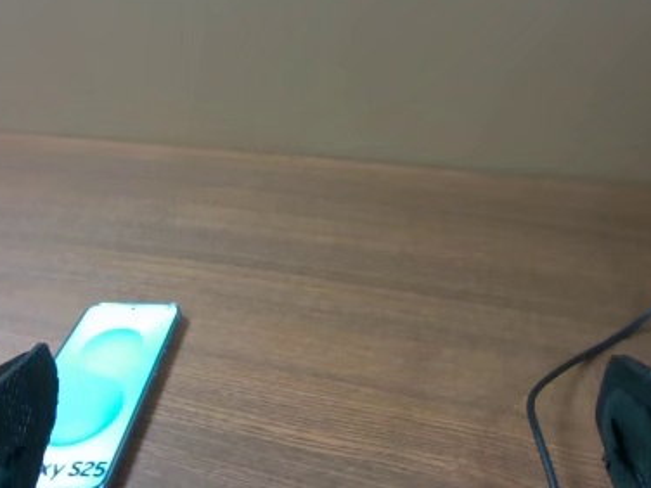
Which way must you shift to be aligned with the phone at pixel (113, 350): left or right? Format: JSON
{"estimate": "left"}
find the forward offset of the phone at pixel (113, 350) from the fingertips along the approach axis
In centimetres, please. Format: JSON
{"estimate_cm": 20.6}
